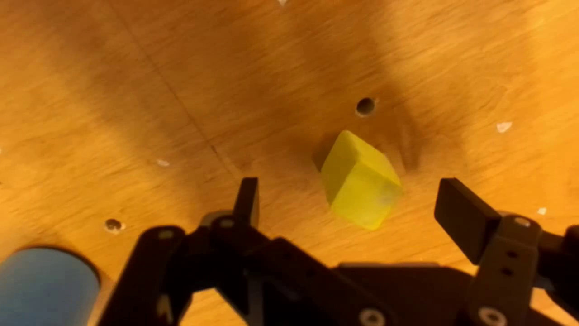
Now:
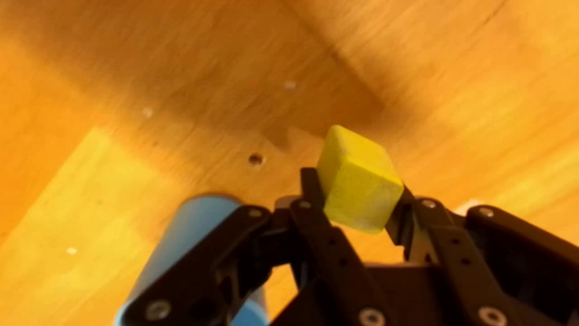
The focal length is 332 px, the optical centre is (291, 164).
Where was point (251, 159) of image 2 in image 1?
[109, 222]
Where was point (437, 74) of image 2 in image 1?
[311, 190]
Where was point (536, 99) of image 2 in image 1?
[398, 234]
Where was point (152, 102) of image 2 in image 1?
[2, 140]
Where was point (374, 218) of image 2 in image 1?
moved
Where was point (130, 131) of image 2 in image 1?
out of view
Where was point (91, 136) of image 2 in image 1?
out of view
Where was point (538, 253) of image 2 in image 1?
on the gripper
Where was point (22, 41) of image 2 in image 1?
out of view
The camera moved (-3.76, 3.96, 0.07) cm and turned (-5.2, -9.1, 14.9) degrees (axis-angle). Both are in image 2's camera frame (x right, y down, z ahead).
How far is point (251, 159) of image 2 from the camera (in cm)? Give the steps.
In image 1: (109, 222)
Lens distortion: small
Corrected for the turn = (109, 222) rotated by (5.2, 9.1, -14.9) degrees = (189, 223)
Parallax in y = 223 − 159 = 64 px
Pixels from centre = 223 − 164 = 59 px
Depth = (focal length × move down − pixels from centre × move ahead) / parallax = (332 × 3.96 − 59 × 0.07) / 64 = (1314.72 − 4.13) / 64 = 1310.59 / 64 = 20.5 cm
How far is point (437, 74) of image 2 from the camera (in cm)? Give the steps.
In image 1: (311, 190)
Lens distortion: small
Corrected for the turn = (311, 190) rotated by (5.2, 9.1, -14.9) degrees = (366, 147)
Parallax in y = 147 − 74 = 73 px
Pixels from centre = 147 − 164 = -17 px
Depth = (focal length × move down − pixels from centre × move ahead) / parallax = (332 × 3.96 − (-17) × 0.07) / 73 = (1314.72 − (-1.19)) / 73 = 1315.91 / 73 = 18.0 cm
